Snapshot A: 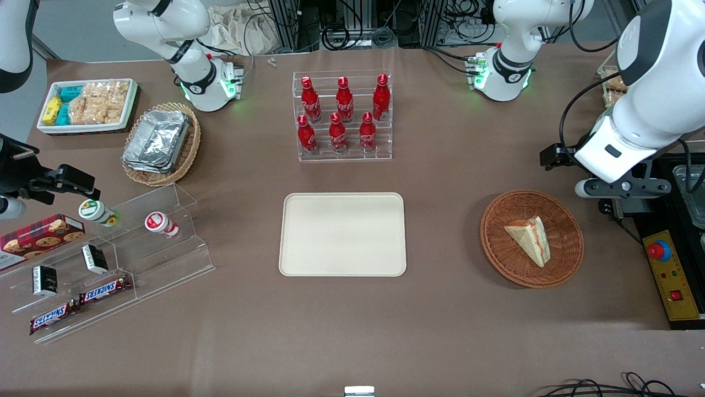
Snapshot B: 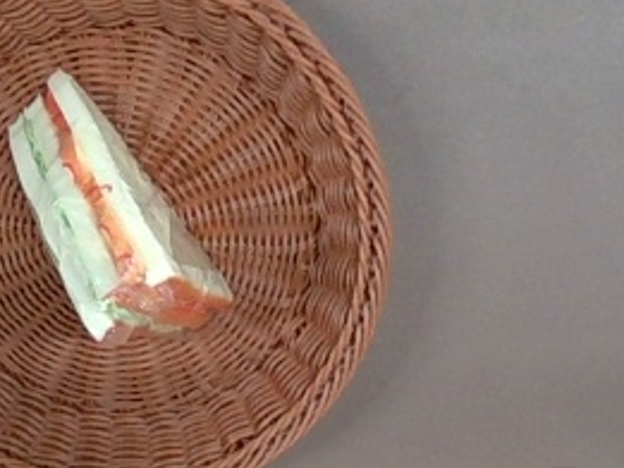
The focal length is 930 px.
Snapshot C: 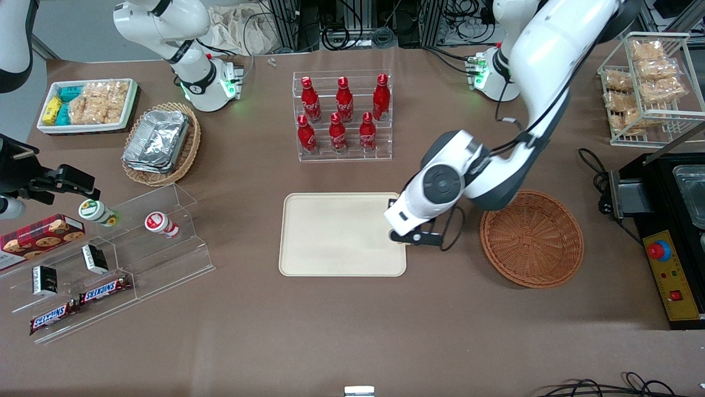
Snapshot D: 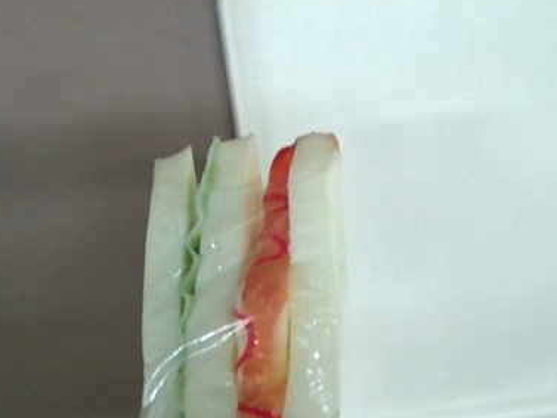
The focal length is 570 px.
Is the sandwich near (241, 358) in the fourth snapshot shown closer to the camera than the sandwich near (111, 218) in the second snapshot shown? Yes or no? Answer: yes
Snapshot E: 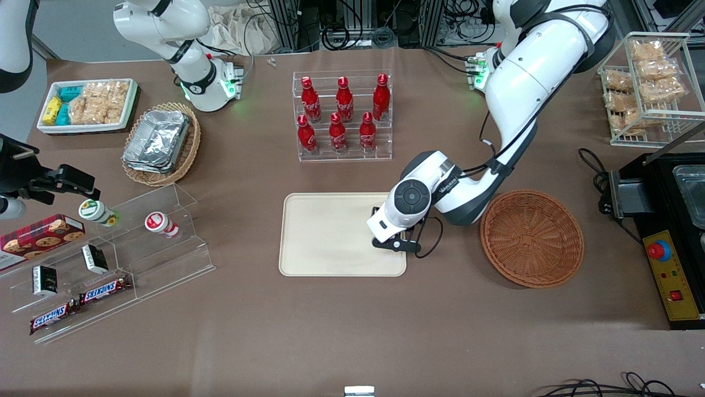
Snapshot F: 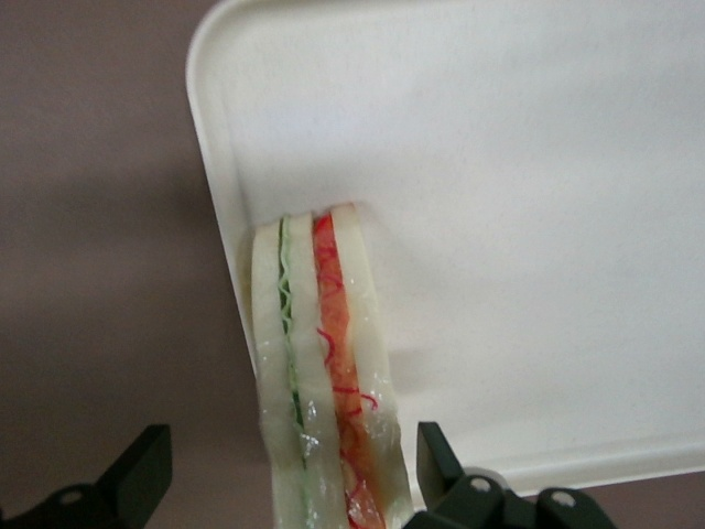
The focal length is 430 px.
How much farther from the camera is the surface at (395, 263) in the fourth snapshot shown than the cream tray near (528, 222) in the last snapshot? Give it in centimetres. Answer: 7.6
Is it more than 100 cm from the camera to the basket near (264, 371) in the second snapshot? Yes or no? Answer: no
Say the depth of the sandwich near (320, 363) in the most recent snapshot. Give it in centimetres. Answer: 15.5
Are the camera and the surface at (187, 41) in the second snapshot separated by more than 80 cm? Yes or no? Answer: no
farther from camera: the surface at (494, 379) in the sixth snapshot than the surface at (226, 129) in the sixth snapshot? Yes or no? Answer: yes
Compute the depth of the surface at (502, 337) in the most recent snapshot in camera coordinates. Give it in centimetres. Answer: 22.7
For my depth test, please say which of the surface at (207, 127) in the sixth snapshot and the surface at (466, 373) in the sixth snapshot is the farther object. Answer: surface at (466, 373) in the sixth snapshot
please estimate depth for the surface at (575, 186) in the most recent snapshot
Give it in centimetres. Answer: 20.2
